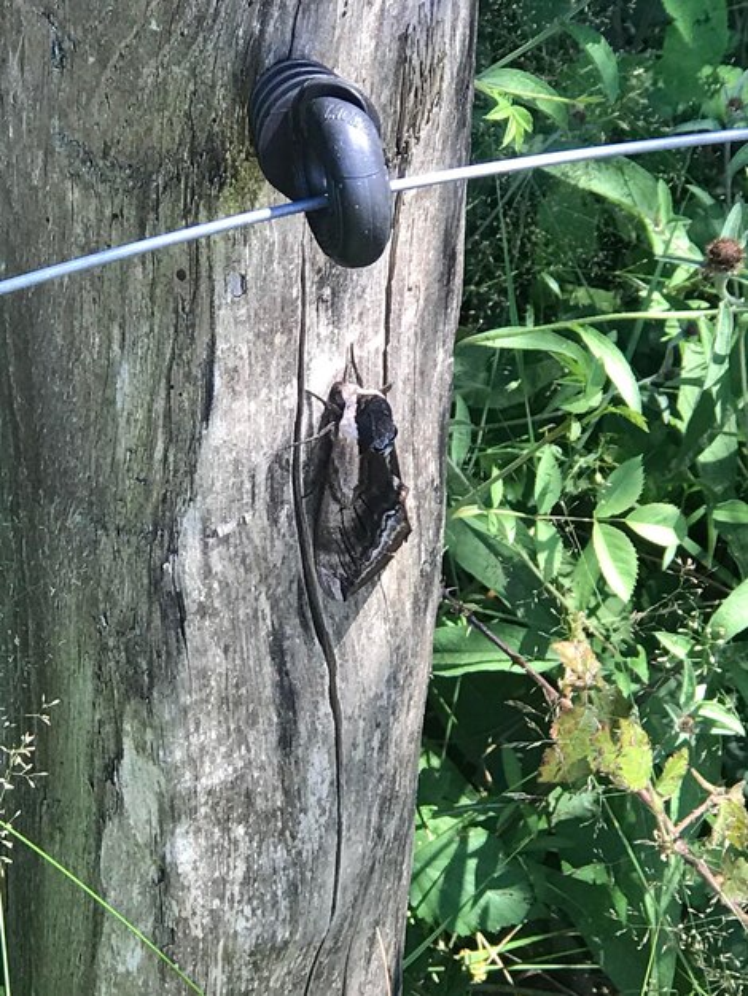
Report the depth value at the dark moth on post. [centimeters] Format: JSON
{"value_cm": 45.9}
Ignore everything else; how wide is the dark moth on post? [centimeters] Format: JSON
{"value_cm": 2.3}
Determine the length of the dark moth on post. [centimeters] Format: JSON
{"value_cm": 6.0}
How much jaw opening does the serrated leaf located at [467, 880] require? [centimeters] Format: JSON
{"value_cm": 4.5}
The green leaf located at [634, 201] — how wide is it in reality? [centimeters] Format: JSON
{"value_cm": 1.6}
